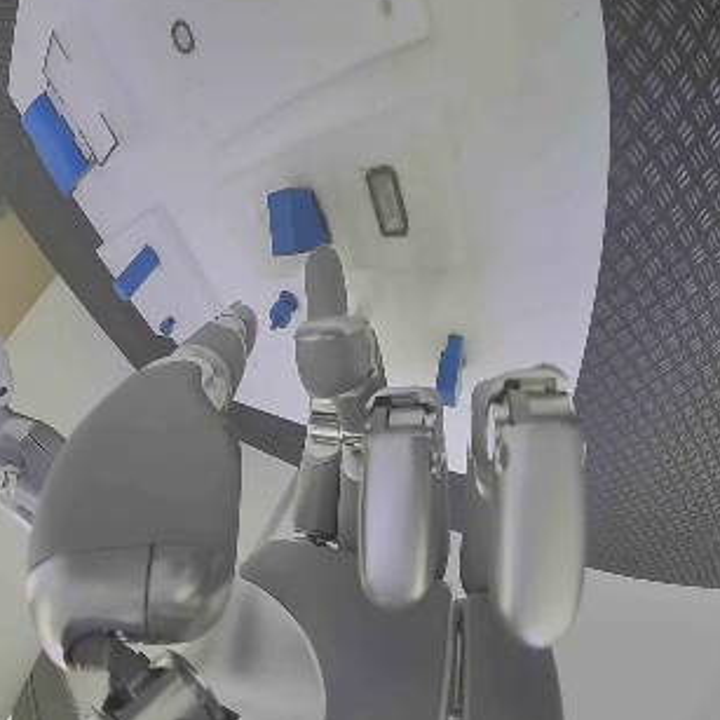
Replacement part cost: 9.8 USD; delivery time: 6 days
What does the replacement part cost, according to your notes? 9.8 USD
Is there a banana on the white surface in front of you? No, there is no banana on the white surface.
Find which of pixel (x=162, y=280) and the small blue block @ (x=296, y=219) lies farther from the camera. Pixel (x=162, y=280)
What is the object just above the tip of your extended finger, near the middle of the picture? It is a blue block with angled sides.
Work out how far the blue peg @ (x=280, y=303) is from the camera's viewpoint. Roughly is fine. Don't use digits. Nineteen centimetres
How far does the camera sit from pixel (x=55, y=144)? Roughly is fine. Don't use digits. Thirteen centimetres
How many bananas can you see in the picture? There are zero bananas in the picture.
